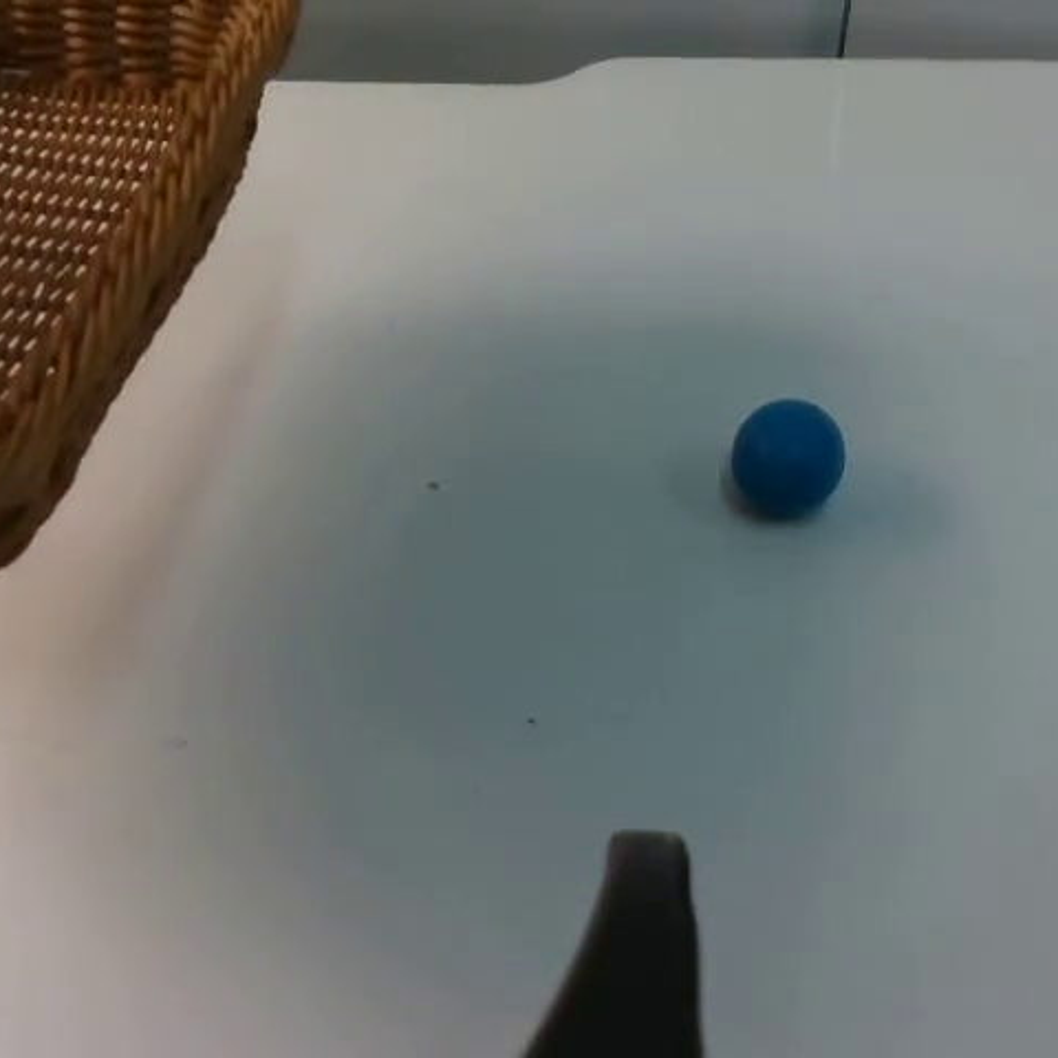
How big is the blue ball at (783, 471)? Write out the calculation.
Real size ≈ 4.9 cm
Edges: (767, 520), (807, 401)
Size in pixels = √((807 − 767)² + (520 − 401)²) = 126 px
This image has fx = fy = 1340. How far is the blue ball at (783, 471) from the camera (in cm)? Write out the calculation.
Distance = focal length × real size ÷ size in pixels = 1340 × 4.9 ÷ 126 = 52.1 cm
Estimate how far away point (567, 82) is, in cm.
73.6
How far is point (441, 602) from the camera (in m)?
0.499
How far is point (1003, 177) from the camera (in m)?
0.669
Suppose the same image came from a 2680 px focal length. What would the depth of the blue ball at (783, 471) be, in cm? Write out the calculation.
Distance = focal length × real size ÷ size in pixels = 2680 × 4.9 ÷ 126 = 104.2 cm
